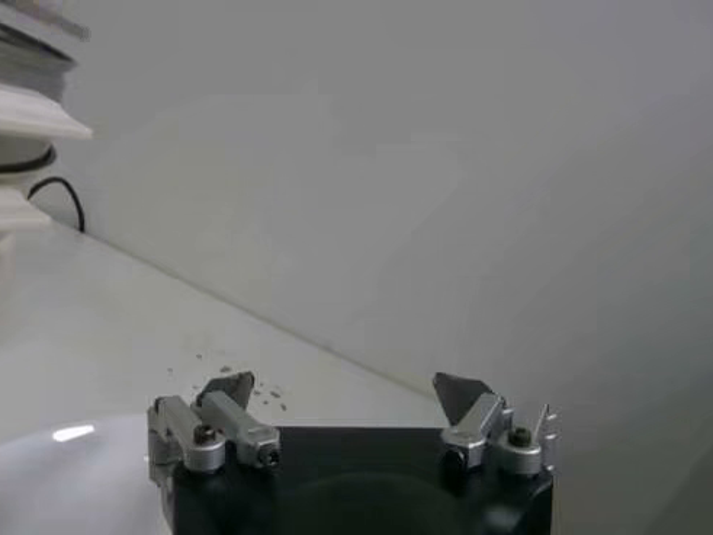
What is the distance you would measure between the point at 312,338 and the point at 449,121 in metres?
0.303

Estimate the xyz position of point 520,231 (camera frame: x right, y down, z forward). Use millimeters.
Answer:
(180, -39, 538)

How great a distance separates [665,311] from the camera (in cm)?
53.6

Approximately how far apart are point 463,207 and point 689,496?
426mm

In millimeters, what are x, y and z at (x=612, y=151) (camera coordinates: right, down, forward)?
(263, -119, 509)

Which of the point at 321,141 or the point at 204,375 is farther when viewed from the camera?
the point at 321,141

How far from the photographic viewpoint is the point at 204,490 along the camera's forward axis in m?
0.123

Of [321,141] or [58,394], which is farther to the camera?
[321,141]

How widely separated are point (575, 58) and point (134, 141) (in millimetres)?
511

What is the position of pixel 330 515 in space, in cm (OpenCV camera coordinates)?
(-0.7, 6.2, 11.8)

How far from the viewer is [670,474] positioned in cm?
57.2

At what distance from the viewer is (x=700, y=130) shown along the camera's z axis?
0.496 metres

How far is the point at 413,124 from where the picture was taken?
53.0cm

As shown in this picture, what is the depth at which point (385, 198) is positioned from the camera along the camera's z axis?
1.809ft

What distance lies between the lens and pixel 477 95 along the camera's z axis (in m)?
0.516

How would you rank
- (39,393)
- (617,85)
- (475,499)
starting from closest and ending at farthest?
(475,499) → (39,393) → (617,85)

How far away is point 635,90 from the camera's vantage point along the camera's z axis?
1.626 feet

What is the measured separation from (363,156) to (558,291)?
266mm

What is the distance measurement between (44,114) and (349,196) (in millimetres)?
349

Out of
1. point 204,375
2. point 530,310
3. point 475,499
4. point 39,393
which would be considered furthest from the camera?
point 530,310

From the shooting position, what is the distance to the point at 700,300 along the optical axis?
20.83 inches

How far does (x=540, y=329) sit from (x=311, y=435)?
45.8cm

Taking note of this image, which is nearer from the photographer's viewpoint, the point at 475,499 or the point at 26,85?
the point at 475,499
